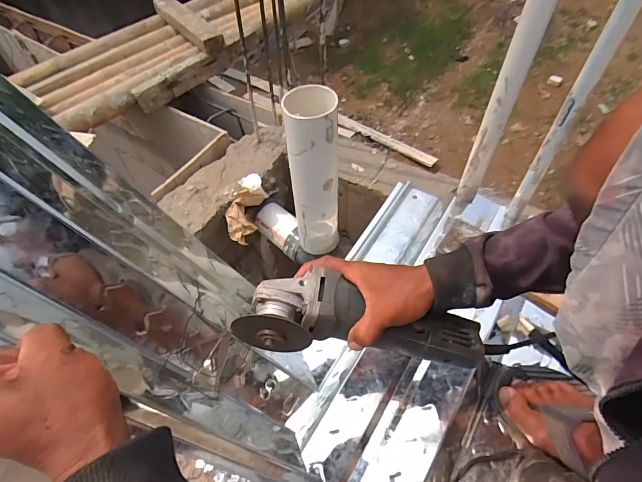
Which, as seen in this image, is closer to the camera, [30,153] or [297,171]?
[30,153]

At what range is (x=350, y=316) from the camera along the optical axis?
398 millimetres

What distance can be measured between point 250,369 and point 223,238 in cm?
49.6

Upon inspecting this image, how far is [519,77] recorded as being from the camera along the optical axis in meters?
0.512

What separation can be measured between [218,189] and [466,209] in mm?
492

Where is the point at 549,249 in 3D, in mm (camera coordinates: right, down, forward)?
(216, 8, 369)

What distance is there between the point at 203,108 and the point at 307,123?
617 mm

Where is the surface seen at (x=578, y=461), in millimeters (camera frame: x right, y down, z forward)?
(295, 252, 449)

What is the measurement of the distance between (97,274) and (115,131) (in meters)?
1.297

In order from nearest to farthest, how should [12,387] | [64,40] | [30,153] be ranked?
1. [12,387]
2. [30,153]
3. [64,40]

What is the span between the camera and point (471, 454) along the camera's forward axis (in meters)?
0.505

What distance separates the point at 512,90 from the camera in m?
0.524

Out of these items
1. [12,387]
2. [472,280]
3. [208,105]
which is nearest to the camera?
[12,387]

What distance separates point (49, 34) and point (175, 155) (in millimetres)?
690

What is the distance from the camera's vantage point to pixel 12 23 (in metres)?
1.352

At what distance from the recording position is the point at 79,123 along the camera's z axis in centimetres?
87.6

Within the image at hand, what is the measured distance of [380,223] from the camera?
0.720m

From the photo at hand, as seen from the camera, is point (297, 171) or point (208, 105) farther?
point (208, 105)

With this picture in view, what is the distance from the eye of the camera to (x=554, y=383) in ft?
1.701

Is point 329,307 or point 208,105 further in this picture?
point 208,105

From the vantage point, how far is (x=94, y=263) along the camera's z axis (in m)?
0.309

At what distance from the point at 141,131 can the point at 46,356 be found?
113.6 centimetres

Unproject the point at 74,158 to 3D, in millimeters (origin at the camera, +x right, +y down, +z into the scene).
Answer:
(-239, -80, 360)
